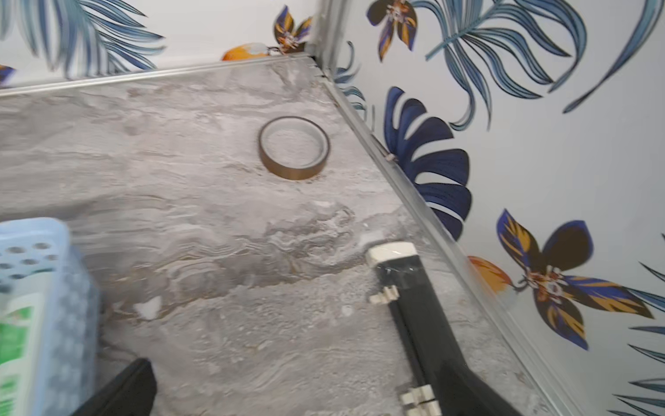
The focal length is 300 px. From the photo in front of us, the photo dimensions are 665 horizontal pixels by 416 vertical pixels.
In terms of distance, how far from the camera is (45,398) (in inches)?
5.92

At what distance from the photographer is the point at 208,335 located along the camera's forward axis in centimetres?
24.4

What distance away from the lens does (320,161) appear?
0.372m

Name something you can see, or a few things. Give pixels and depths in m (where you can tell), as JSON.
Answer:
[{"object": "brown tape ring", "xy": [294, 147]}, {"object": "basket", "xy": [4, 242], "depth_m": 0.171}]

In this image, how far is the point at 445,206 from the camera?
1.317 ft

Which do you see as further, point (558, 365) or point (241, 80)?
point (241, 80)

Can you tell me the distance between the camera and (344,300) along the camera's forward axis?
29.3cm

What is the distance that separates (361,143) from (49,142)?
0.392 meters

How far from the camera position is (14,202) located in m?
0.261

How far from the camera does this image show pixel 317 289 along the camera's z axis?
294mm

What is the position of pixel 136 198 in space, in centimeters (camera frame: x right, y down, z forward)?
(-21.2, -0.9, 29.8)

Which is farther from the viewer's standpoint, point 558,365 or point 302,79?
point 302,79

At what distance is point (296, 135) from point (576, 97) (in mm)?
292

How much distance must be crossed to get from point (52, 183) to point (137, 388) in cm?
32.6

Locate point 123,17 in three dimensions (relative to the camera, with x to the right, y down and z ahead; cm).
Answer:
(-29.1, -24.6, 38.1)

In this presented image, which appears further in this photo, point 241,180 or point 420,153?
point 420,153

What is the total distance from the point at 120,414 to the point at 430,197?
395 mm

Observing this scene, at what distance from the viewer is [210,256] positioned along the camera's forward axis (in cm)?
28.4
